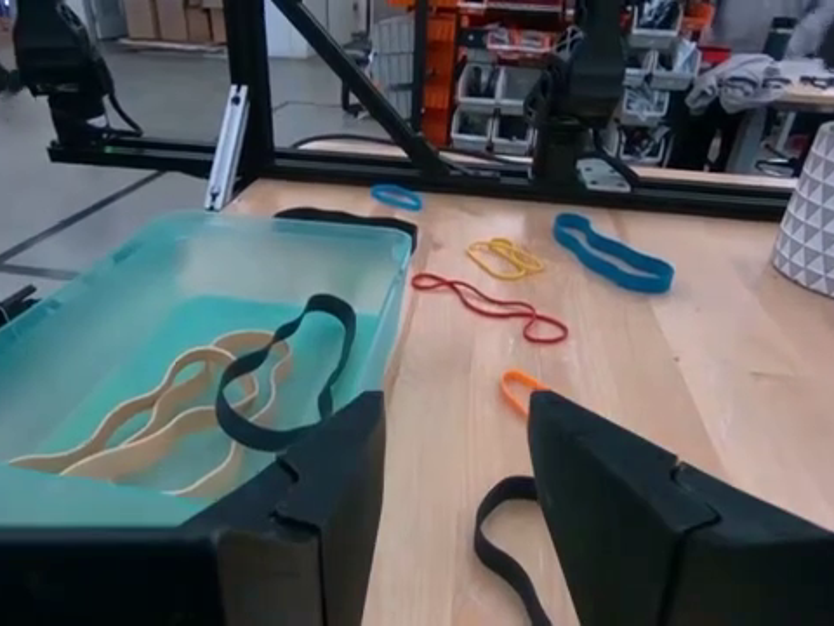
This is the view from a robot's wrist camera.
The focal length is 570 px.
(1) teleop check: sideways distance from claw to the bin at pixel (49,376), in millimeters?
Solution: Taken left-right from the claw, the bin at pixel (49,376) is located 206 mm to the left.
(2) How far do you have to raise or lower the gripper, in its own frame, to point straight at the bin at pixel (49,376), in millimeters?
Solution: In the gripper's own frame, the vertical correction needed to align with the bin at pixel (49,376) is 85 mm down.
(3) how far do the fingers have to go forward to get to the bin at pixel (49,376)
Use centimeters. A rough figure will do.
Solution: The forward distance from the fingertips along the gripper's pointing direction to the bin at pixel (49,376) is 18 cm.
